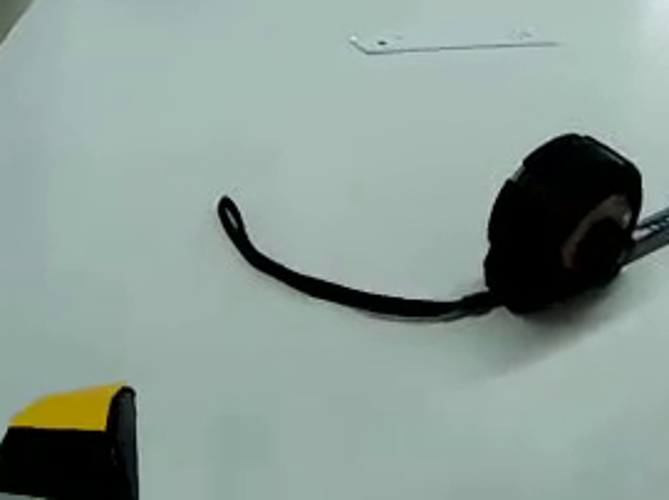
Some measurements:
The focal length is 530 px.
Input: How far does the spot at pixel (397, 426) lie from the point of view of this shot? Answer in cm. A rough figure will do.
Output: It's roughly 21 cm from the lens.
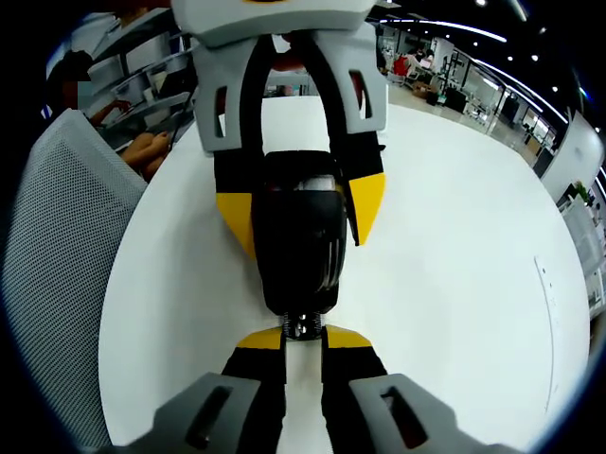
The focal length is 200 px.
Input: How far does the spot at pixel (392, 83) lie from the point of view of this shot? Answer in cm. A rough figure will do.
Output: It's roughly 333 cm from the lens.
